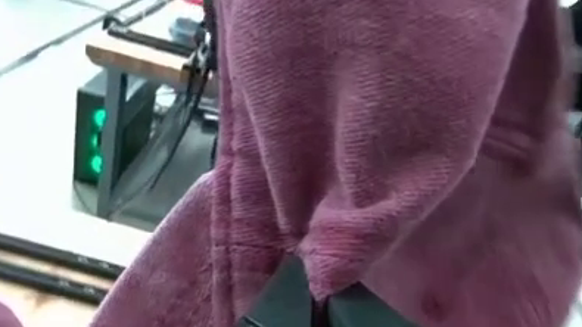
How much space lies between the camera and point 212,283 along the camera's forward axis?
119 millimetres

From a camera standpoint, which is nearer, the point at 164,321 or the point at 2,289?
the point at 164,321

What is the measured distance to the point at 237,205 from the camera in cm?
11.8

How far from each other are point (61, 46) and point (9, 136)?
141.4cm

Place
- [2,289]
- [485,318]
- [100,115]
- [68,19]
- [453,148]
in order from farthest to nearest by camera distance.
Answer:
[68,19], [100,115], [2,289], [485,318], [453,148]

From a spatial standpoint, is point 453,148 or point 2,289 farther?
point 2,289

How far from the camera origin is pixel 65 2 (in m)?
4.44

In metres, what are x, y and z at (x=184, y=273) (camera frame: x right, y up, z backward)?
(-0.028, -0.029, -0.123)

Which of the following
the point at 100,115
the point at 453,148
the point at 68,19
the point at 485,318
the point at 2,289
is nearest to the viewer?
the point at 453,148

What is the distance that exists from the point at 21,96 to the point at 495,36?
314.7 centimetres

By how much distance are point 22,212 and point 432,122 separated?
2.617 ft

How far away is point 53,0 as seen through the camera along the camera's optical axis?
4.40 metres

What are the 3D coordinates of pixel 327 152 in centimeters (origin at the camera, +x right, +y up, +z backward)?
(0.8, 0.2, -11.3)

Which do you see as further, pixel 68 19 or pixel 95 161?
pixel 68 19

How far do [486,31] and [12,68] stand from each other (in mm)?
3502

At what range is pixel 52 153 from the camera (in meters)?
2.36

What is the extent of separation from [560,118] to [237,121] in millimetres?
92

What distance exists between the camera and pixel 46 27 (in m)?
3.82

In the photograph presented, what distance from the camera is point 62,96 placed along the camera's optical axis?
292.4 centimetres

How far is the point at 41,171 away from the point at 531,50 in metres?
2.43

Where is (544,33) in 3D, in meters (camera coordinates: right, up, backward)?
(0.067, 0.034, -0.134)

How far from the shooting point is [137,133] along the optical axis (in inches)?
81.26

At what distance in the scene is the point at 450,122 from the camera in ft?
0.35
